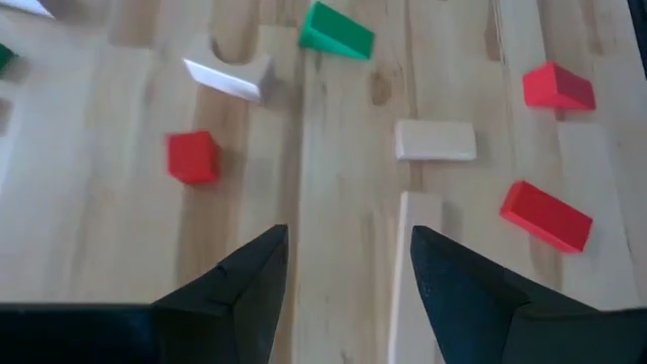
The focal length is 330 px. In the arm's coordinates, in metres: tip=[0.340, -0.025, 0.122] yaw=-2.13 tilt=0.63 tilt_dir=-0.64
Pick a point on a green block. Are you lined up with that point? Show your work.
Green block: at (334, 34)
Going straight down, the gripper lands at: (329, 261)
Error right in the image ≈ 0.004 m
Error up in the image ≈ 0.184 m
Image right, in the arm's axes = (cos(yaw), sin(yaw)) = (cos(-2.13), sin(-2.13)) = (-0.531, -0.848)
Image up, in the arm's axes = (-sin(yaw), cos(yaw)) = (0.848, -0.531)
Move = error right × image right + error up × image up = 0.004 × (-0.531, -0.848) + 0.184 × (0.848, -0.531) = (0.154, -0.101) m
Goal = tip + move = (0.340, -0.025) + (0.154, -0.101) = (0.494, -0.126) m
Distance to move = √(0.154² + (-0.101)²) = 0.184 m
Lined up (within 0.02 m)? 0.184 ≥ 0.02, so no
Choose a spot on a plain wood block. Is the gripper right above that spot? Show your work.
Plain wood block: at (411, 339)
Going straight down, the gripper lands at: (329, 261)
Error right in the image ≈ 0.059 m
Error up in the image ≈ -0.054 m
Image right, in the arm's axes = (cos(yaw), sin(yaw)) = (cos(-2.13), sin(-2.13)) = (-0.531, -0.848)
Image up, in the arm's axes = (-sin(yaw), cos(yaw)) = (0.848, -0.531)
Move = error right × image right + error up × image up = 0.059 × (-0.531, -0.848) + (-0.054) × (0.848, -0.531) = (-0.077, -0.021) m
Goal = tip + move = (0.340, -0.025) + (-0.077, -0.021) = (0.263, -0.046) m
Distance to move = √((-0.077)² + (-0.021)²) = 0.080 m
Lined up (within 0.02 m)? 0.080 ≥ 0.02, so no
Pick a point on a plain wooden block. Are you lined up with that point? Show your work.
Plain wooden block: at (430, 141)
Going straight down, the gripper lands at: (329, 261)
Error right in the image ≈ 0.078 m
Error up in the image ≈ 0.092 m
Image right, in the arm's axes = (cos(yaw), sin(yaw)) = (cos(-2.13), sin(-2.13)) = (-0.531, -0.848)
Image up, in the arm's axes = (-sin(yaw), cos(yaw)) = (0.848, -0.531)
Move = error right × image right + error up × image up = 0.078 × (-0.531, -0.848) + 0.092 × (0.848, -0.531) = (0.037, -0.115) m
Goal = tip + move = (0.340, -0.025) + (0.037, -0.115) = (0.377, -0.140) m
Distance to move = √(0.037² + (-0.115)²) = 0.121 m
Lined up (within 0.02 m)? 0.121 ≥ 0.02, so no
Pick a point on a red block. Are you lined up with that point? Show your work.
Red block: at (533, 210)
Going straight down, the gripper lands at: (329, 261)
Error right in the image ≈ 0.154 m
Error up in the image ≈ 0.036 m
Image right, in the arm's axes = (cos(yaw), sin(yaw)) = (cos(-2.13), sin(-2.13)) = (-0.531, -0.848)
Image up, in the arm's axes = (-sin(yaw), cos(yaw)) = (0.848, -0.531)
Move = error right × image right + error up × image up = 0.154 × (-0.531, -0.848) + 0.036 × (0.848, -0.531) = (-0.051, -0.150) m
Goal = tip + move = (0.340, -0.025) + (-0.051, -0.150) = (0.289, -0.175) m
Distance to move = √((-0.051)² + (-0.150)²) = 0.158 m
Lined up (within 0.02 m)? 0.158 ≥ 0.02, so no
